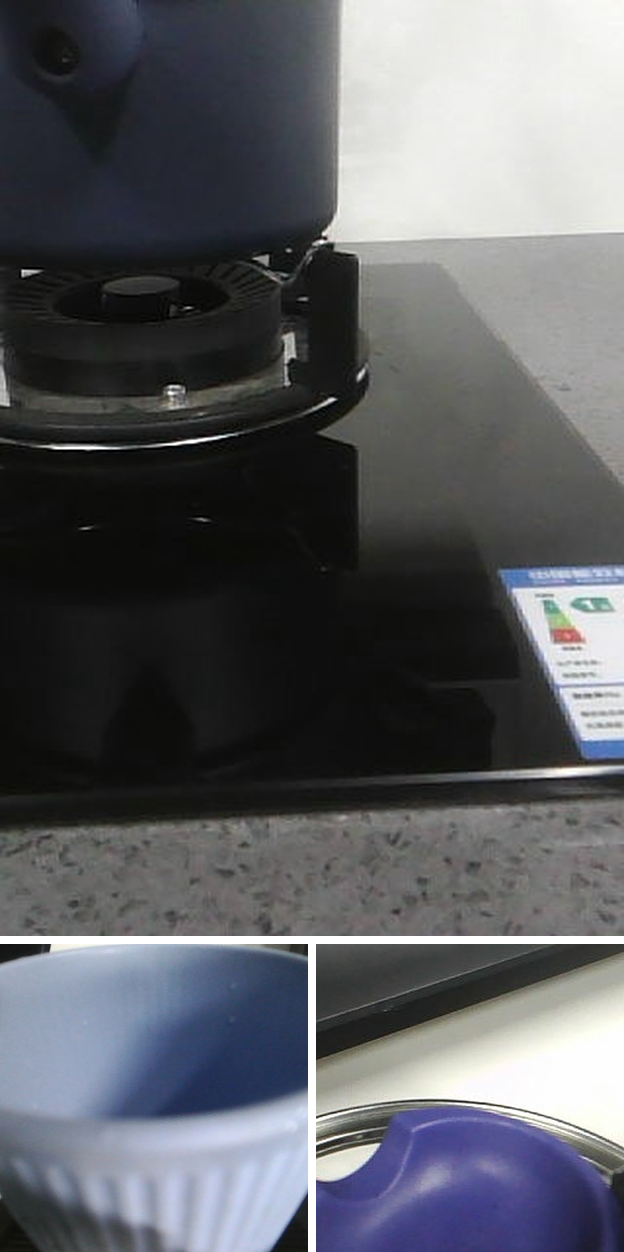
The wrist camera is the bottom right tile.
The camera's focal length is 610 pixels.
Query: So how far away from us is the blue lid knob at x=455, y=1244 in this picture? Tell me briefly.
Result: Along the camera's viewing axis, the blue lid knob at x=455, y=1244 is 9.8 centimeters out.
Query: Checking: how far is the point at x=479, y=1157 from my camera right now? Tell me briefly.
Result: The distance between the lens and the point at x=479, y=1157 is 10.4 centimeters.
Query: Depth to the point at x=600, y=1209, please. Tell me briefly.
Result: From where the picture was taken, the point at x=600, y=1209 is about 10.1 centimeters away.
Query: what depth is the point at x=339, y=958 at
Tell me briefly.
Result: The z-distance from the camera to the point at x=339, y=958 is 33.1 centimeters.
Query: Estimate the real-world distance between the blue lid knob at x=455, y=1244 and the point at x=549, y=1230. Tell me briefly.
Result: Between the blue lid knob at x=455, y=1244 and the point at x=549, y=1230, the distance is 1.5 centimeters.
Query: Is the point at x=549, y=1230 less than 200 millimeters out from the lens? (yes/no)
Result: Yes.
